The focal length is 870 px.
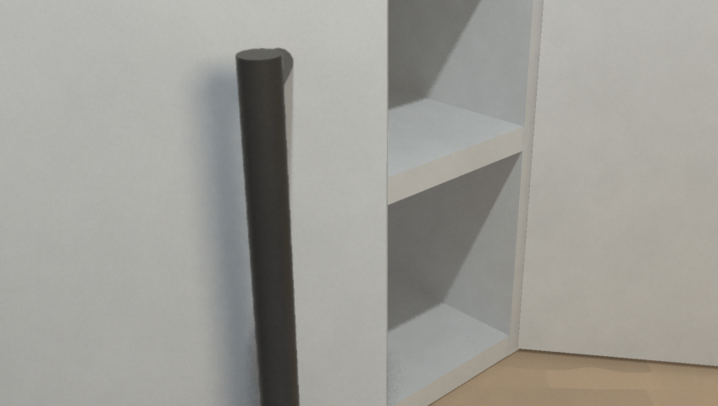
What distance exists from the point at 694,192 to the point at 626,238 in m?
0.056

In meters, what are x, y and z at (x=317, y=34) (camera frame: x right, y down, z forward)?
(-0.011, -0.045, 0.231)

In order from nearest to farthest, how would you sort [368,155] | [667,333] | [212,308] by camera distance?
1. [368,155]
2. [212,308]
3. [667,333]

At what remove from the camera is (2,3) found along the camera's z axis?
233 mm

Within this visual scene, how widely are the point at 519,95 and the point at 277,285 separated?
40.0 cm

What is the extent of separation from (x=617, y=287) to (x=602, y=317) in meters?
0.028

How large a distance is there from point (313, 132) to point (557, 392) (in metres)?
0.446

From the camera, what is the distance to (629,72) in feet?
1.882

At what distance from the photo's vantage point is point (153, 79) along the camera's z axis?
239 millimetres

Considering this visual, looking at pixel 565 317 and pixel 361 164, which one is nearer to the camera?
pixel 361 164

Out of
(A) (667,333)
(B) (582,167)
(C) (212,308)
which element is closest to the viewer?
(C) (212,308)

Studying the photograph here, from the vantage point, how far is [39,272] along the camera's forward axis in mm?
266

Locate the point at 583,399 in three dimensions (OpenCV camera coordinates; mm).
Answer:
(160, 140, 623)

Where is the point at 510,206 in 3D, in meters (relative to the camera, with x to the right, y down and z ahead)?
(0.108, 0.003, 0.625)

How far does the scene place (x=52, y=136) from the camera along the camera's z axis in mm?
248

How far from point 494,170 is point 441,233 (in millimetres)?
83

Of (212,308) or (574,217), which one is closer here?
(212,308)

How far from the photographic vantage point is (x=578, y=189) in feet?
2.011

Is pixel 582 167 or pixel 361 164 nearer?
pixel 361 164

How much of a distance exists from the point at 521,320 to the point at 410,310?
0.294 feet

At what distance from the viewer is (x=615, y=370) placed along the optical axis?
654 millimetres

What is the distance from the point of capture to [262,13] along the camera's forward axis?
9.05 inches

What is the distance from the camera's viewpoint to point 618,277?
63.5 cm
